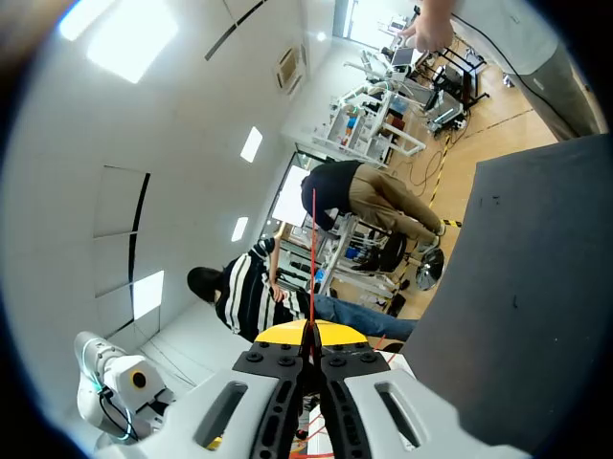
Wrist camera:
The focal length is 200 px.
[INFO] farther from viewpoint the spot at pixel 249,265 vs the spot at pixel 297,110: The spot at pixel 297,110.
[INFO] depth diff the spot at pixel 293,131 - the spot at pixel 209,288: 3.18 metres.
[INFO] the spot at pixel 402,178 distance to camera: 2.79 metres.
